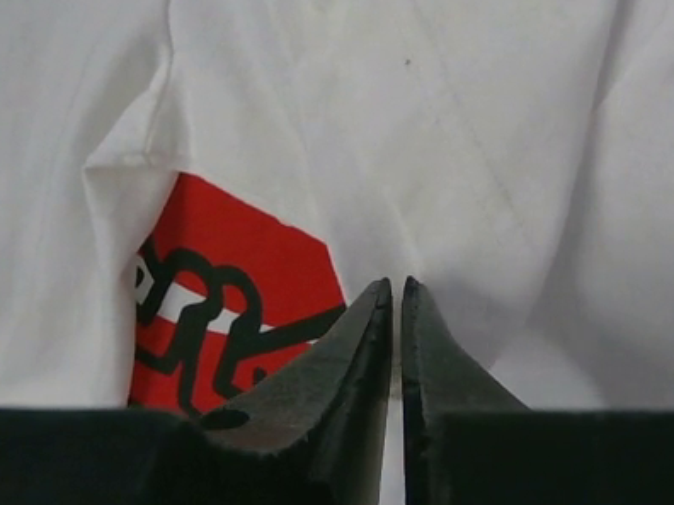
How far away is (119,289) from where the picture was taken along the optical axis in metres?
0.24

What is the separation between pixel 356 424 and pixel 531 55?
0.09 metres

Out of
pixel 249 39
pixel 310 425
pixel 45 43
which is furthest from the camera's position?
pixel 45 43

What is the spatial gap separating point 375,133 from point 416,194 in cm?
1.9

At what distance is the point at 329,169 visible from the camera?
18.1 cm

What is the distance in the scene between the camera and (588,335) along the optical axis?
0.16 meters

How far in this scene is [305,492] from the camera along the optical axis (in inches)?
2.28

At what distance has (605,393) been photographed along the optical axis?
0.16 metres

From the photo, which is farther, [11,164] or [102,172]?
[11,164]

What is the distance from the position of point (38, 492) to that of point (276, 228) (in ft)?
0.57

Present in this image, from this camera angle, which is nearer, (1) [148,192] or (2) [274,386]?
(2) [274,386]

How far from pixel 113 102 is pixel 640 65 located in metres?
0.17

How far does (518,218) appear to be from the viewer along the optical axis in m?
0.15

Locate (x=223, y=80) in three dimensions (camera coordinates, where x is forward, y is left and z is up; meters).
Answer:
(0.197, 0.032, 0.050)

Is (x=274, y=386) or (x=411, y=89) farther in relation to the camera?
(x=411, y=89)

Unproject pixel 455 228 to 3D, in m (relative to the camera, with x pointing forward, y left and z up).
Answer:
(0.164, -0.029, 0.006)

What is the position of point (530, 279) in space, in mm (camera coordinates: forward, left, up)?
(158, -46, -7)

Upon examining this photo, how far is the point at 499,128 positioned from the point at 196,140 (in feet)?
0.33

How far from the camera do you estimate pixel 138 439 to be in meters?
0.04

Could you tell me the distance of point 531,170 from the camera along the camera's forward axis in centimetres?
15.0

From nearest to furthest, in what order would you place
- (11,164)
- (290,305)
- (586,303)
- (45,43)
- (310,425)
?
(310,425), (586,303), (290,305), (45,43), (11,164)

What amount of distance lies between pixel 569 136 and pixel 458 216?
34 millimetres

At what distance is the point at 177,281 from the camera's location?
24.0 centimetres
